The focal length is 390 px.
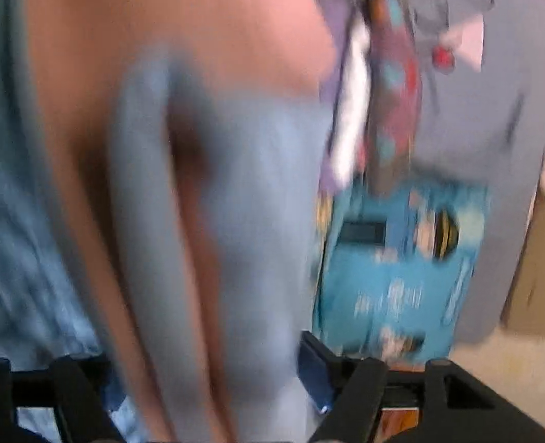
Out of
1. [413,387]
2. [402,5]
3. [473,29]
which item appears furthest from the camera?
[473,29]

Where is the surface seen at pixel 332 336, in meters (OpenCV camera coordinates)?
(0.121, 0.221, 0.732)

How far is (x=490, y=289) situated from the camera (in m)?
0.814

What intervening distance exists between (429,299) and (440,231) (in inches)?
5.65

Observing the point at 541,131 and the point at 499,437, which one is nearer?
the point at 499,437

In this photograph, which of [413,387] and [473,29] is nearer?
[413,387]

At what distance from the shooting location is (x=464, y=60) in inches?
25.86

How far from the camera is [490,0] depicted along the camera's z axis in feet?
1.963

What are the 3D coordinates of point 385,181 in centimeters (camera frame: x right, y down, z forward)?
(14.4, -5.1, 47.8)

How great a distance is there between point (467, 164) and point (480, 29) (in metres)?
0.284

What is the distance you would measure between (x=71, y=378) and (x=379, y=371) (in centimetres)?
7.4

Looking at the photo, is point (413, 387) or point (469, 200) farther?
point (469, 200)

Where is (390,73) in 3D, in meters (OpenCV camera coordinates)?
(0.147, -0.179, 0.432)

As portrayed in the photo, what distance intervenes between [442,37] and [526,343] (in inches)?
35.56

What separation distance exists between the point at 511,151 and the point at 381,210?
0.338 meters

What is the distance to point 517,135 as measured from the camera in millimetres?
679

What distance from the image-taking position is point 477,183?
0.731 meters

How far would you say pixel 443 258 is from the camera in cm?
70.9

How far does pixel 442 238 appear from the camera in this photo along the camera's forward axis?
0.700 m

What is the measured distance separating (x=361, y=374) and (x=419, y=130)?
726 millimetres

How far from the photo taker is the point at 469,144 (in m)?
0.712

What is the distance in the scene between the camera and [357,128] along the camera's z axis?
0.472m

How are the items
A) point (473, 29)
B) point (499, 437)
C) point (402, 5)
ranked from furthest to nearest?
point (473, 29)
point (402, 5)
point (499, 437)
